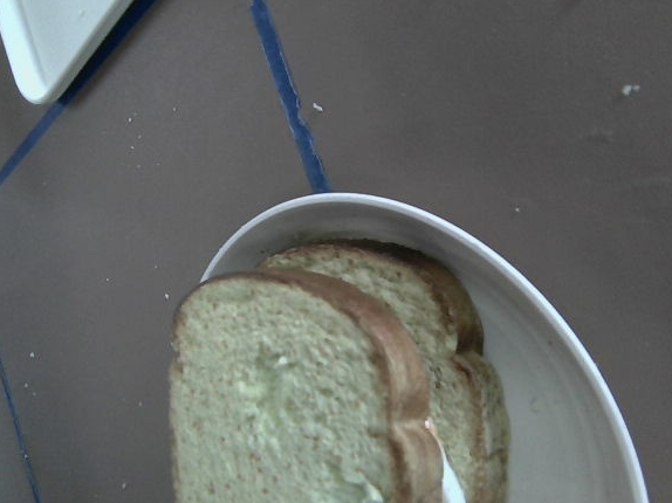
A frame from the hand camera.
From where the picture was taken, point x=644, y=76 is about 15 centimetres away.
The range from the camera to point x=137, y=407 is 35 centimetres.
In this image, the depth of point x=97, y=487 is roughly 40 centimetres.
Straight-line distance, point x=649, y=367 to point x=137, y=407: 30 centimetres.
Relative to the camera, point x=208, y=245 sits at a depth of 28 centimetres.
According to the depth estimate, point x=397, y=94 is 20 centimetres from the camera.
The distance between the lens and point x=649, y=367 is 16 centimetres.
